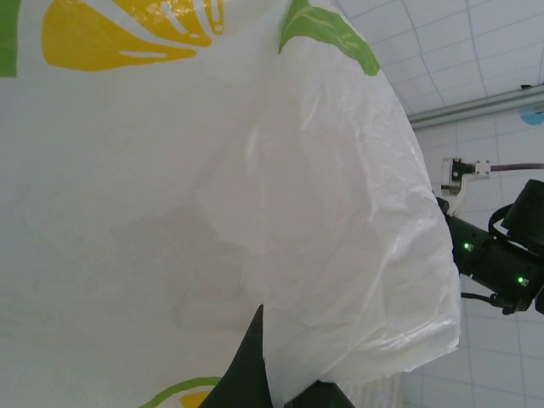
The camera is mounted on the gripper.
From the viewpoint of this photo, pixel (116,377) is 22.3 centimeters away.
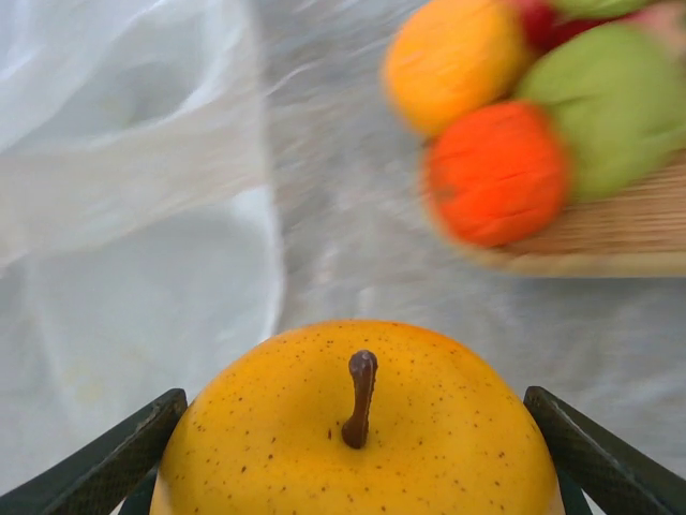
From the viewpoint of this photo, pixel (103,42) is 51.4 centimeters away.
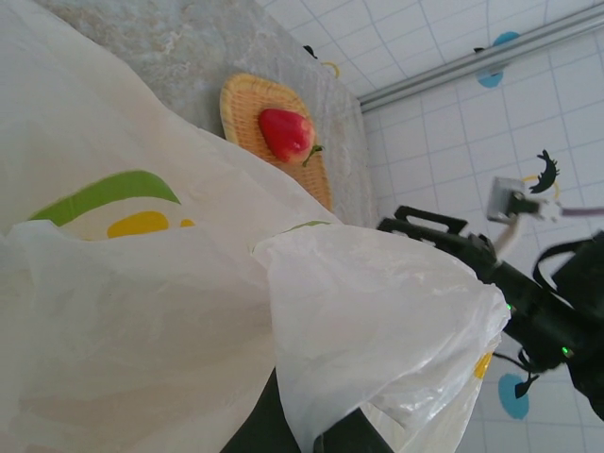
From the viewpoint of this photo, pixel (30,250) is 20.2 centimeters away.
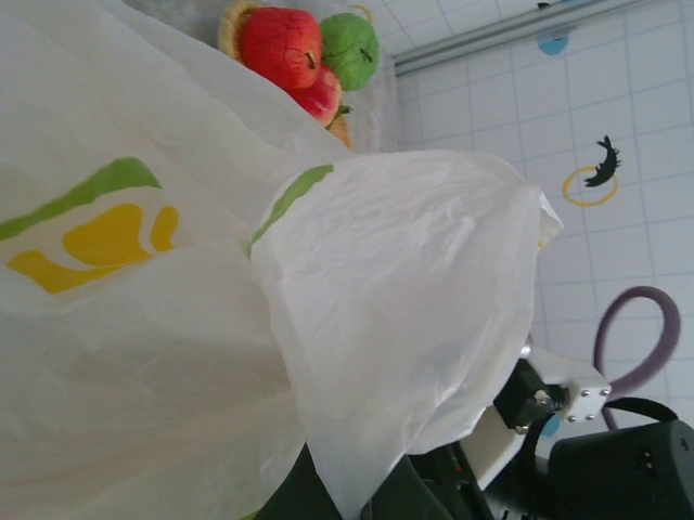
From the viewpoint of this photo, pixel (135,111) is 22.4 centimeters away.
